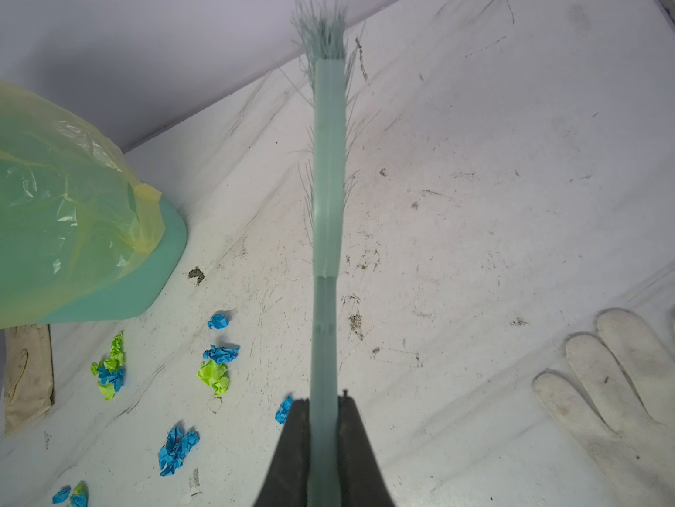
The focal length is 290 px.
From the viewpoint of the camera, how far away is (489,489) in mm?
269

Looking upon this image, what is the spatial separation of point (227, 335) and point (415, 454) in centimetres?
25.6

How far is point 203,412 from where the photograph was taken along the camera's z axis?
38.3 centimetres

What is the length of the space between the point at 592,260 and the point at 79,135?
0.507 meters

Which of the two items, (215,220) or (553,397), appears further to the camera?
(215,220)

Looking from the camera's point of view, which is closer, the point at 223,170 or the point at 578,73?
the point at 578,73

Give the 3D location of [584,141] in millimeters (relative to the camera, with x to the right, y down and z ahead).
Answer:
(234, -100, 293)

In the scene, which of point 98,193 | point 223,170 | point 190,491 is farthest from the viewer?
point 223,170

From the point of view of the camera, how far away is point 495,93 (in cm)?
32.9

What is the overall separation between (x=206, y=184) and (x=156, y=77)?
184 mm

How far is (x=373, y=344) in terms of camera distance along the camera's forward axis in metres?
0.325

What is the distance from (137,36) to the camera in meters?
0.391

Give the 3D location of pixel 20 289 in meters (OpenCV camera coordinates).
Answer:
(-0.303, 0.032, 0.263)

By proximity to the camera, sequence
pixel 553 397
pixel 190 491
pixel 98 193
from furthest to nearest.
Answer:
1. pixel 190 491
2. pixel 98 193
3. pixel 553 397

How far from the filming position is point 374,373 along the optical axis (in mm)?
319

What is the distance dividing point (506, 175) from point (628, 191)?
0.095m

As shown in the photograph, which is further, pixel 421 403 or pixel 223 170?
pixel 223 170

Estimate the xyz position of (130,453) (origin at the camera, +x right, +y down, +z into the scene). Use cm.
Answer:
(-29.9, 26.9, 41.3)

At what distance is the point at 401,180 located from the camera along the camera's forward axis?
34.8 cm

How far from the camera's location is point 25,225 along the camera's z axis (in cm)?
25.1

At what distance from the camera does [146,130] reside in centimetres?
54.6

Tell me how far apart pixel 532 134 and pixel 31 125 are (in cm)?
48.5

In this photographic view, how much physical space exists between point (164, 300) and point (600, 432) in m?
0.520
